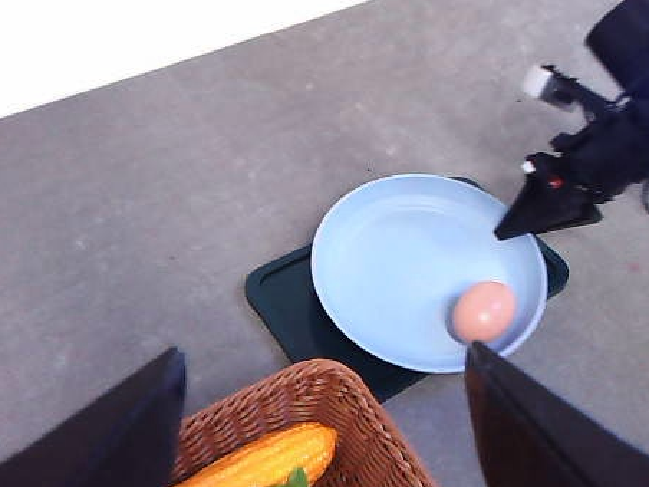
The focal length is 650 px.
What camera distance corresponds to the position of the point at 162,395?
0.11 m

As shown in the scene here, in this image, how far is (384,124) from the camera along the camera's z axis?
768mm

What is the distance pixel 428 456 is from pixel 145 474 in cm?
43.0

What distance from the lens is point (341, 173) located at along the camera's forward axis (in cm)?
71.0

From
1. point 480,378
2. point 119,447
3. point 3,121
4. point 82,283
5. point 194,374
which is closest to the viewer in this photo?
point 119,447

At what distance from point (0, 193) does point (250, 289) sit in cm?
29.4

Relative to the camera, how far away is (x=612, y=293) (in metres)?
0.61

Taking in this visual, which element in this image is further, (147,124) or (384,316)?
(147,124)

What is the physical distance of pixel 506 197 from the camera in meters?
0.69

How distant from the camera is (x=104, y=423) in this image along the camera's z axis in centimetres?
9.7

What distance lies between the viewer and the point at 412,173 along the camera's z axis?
0.71 metres

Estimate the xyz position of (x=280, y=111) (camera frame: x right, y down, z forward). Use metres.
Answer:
(-0.053, -0.159, 0.778)

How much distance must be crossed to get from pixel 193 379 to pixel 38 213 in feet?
0.84

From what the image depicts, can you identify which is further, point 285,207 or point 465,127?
point 465,127

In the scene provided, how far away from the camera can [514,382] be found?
10.9 centimetres

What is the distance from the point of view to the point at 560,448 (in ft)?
0.29

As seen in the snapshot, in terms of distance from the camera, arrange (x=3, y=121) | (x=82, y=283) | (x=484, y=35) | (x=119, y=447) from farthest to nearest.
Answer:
(x=484, y=35) → (x=3, y=121) → (x=82, y=283) → (x=119, y=447)

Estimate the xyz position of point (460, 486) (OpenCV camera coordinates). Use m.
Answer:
(0.099, 0.176, 0.488)

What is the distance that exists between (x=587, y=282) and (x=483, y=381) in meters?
0.55

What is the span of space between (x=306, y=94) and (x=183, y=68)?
168 mm

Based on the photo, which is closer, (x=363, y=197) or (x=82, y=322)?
(x=82, y=322)

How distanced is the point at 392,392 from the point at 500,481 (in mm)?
432

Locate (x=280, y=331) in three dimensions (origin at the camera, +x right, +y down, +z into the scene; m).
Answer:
(-0.038, 0.075, 0.566)
